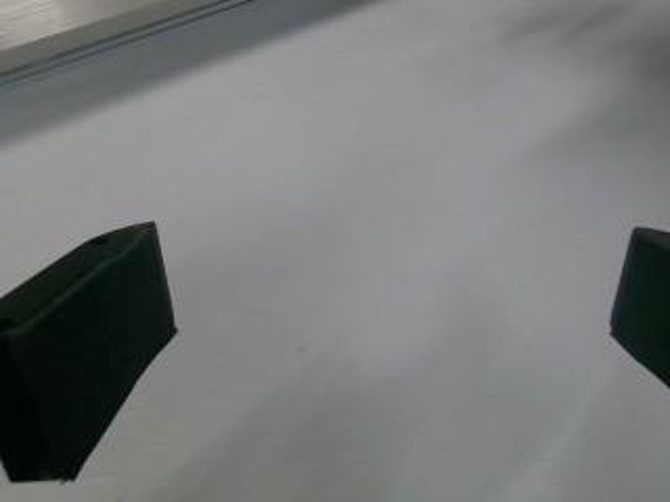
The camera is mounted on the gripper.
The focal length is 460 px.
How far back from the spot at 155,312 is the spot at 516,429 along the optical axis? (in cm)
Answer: 4.1 cm
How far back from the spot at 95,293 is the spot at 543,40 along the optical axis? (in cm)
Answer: 19.5 cm
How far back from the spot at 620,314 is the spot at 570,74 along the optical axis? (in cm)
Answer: 15.9 cm
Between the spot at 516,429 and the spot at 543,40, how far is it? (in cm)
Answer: 23.8 cm
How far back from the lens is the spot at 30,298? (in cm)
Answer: 6.6 cm
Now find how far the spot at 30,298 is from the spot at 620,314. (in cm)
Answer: 10.3 cm
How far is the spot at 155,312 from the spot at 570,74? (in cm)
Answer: 25.4 cm
